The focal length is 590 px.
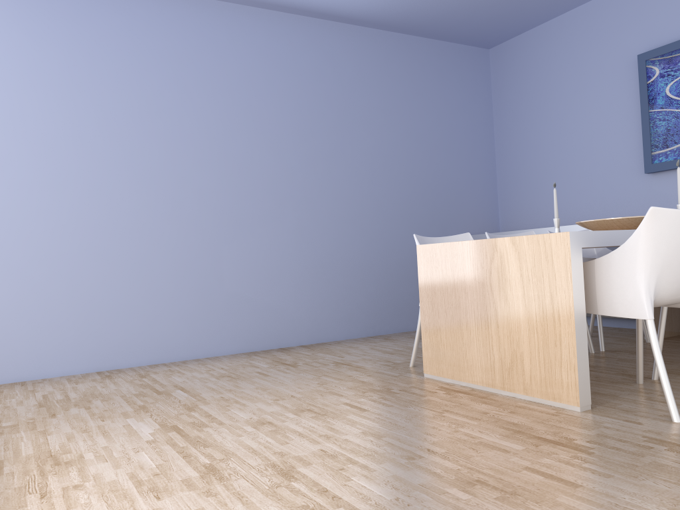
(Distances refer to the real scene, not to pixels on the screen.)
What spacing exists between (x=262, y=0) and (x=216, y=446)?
3588 mm

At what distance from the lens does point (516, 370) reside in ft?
8.60

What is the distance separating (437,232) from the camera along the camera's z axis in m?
5.46

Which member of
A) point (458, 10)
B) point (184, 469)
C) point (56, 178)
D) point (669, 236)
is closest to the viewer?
point (184, 469)

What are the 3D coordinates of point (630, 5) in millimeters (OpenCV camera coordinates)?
(2254, -1934, 4568)

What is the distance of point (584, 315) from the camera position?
2369mm

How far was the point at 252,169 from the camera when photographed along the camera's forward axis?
4581 millimetres

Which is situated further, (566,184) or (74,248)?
(566,184)

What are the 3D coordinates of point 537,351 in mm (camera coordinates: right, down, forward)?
(842, 412, 2511)

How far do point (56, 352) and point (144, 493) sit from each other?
2.49 meters

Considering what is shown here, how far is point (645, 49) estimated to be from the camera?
14.7 ft

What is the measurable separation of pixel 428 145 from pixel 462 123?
49 cm

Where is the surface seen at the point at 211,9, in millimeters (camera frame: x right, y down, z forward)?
(-975, -1862, 4468)

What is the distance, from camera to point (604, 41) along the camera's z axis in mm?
4773

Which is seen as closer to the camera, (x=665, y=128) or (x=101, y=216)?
(x=101, y=216)

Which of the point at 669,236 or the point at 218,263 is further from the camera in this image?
the point at 218,263

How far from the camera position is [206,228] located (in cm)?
438

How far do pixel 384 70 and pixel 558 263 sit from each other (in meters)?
3.33

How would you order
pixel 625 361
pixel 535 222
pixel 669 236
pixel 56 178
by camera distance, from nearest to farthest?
pixel 669 236, pixel 625 361, pixel 56 178, pixel 535 222

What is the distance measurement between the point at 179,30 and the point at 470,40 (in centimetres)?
276

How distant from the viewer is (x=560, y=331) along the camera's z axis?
94.6 inches

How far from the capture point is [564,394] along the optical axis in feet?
7.87

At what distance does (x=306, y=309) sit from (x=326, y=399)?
2.00 m
